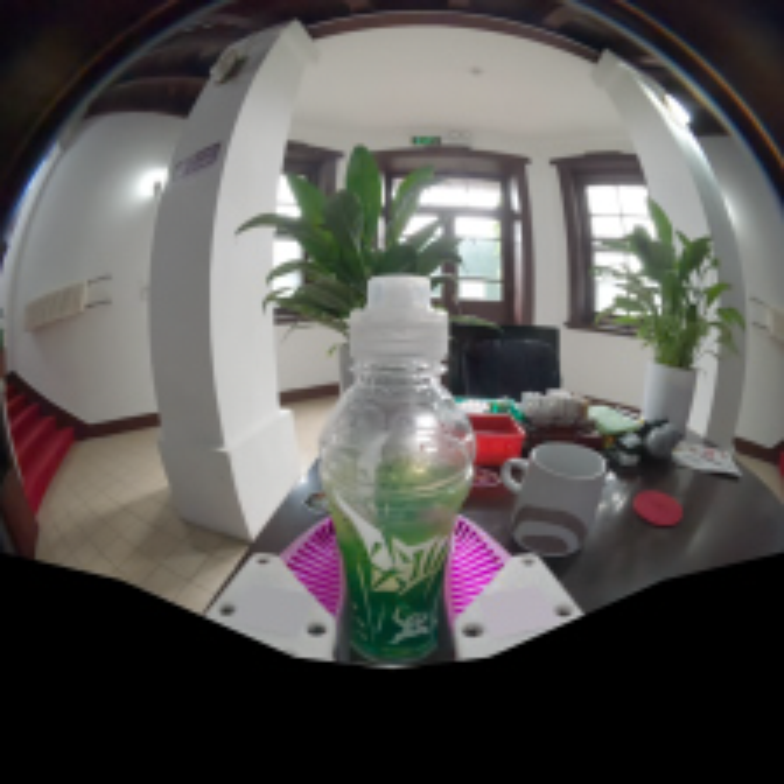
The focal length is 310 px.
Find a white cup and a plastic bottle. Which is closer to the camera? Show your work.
White cup: pixel (558, 495), depth ≈ 22.5 cm
Plastic bottle: pixel (397, 446), depth ≈ 8.0 cm
Depths: 8.0 < 22.5
Answer: plastic bottle
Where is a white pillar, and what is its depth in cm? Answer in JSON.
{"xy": [229, 456], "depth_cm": 101.9}
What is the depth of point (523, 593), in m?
0.068
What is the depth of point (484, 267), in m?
3.736
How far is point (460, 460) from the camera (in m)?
0.085
